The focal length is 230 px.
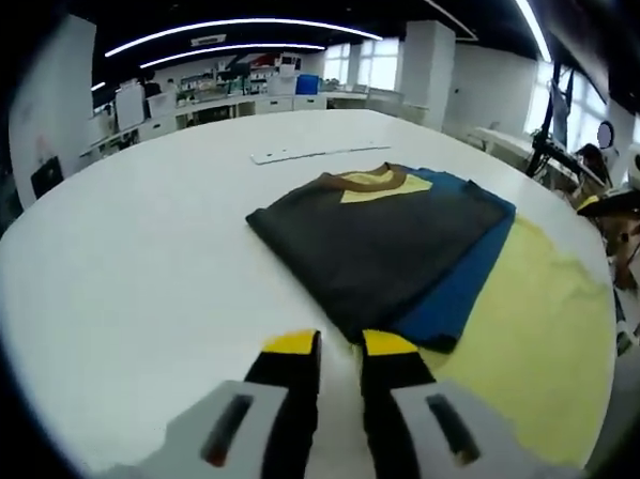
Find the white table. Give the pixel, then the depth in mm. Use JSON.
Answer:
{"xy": [145, 252], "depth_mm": 182}

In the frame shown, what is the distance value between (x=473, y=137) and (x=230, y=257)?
3260mm

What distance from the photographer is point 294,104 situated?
2015 millimetres

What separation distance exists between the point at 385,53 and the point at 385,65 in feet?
1.155

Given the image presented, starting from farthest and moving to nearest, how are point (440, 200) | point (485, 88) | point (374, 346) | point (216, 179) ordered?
point (485, 88)
point (216, 179)
point (440, 200)
point (374, 346)

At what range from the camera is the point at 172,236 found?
203mm

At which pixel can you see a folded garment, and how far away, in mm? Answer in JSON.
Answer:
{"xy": [385, 236], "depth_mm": 196}

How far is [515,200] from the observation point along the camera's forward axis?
30.7 centimetres

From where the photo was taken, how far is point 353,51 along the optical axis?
456.6 cm

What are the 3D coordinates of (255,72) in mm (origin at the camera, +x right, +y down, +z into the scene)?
(-1885, -4579, 4786)

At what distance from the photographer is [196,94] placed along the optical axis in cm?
338.2

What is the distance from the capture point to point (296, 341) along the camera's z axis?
0.334ft

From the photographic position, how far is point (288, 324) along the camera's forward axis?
0.138 metres

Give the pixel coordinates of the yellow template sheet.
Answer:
(530, 327)

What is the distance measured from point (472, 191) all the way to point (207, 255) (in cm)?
35.8

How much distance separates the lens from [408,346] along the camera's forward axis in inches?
3.53

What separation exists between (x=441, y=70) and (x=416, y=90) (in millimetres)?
679

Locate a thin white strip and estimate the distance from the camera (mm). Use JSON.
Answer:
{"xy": [305, 152], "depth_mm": 395}

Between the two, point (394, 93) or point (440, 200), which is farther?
point (394, 93)

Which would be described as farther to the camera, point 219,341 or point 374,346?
point 219,341

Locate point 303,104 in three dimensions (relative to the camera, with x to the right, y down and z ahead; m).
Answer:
(-0.195, -1.406, 2.052)
